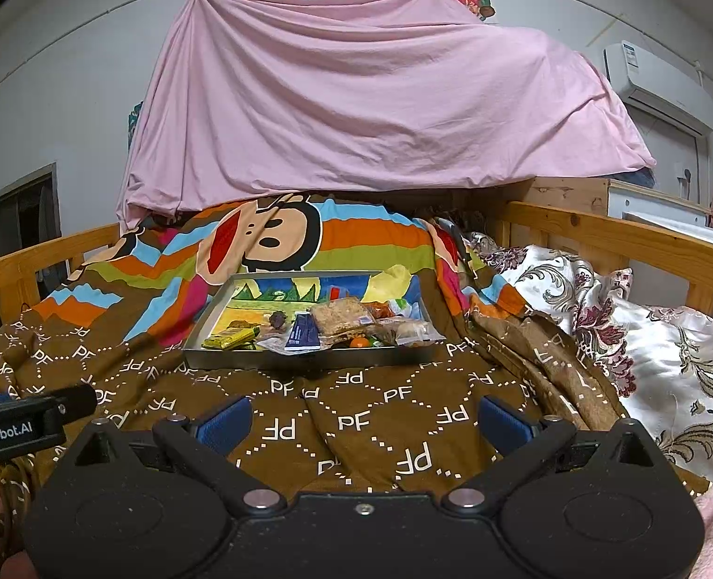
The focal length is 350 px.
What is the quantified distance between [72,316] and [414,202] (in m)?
0.87

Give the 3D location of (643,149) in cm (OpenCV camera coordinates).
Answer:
(71.6, -37.4, 60.4)

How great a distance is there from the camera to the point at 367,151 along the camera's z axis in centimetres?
85.7

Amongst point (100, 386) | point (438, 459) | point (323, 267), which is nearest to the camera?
point (438, 459)

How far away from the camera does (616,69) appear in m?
1.01

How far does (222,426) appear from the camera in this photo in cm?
9.9

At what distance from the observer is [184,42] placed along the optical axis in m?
0.93

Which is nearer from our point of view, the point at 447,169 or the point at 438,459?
the point at 438,459

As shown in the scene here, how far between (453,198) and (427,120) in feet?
1.10

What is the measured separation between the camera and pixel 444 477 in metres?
0.24

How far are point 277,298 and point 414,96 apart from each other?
611 mm

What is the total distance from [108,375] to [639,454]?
20.68 inches

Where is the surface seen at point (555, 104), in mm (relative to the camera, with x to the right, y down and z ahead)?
(499, -484, 693)

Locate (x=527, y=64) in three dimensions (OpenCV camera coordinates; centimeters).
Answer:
(43.5, -59.8, 68.8)

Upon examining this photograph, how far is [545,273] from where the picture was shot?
51.1cm

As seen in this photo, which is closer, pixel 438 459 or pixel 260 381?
pixel 438 459

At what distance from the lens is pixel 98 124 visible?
107.5 cm

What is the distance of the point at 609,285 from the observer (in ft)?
1.29

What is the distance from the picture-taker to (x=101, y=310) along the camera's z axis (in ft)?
1.62

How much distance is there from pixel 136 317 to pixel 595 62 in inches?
75.09

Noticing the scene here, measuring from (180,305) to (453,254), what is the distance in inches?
21.56

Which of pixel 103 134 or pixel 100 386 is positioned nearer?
pixel 100 386

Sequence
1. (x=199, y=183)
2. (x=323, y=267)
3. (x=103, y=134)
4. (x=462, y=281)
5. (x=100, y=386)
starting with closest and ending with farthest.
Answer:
1. (x=100, y=386)
2. (x=462, y=281)
3. (x=323, y=267)
4. (x=199, y=183)
5. (x=103, y=134)
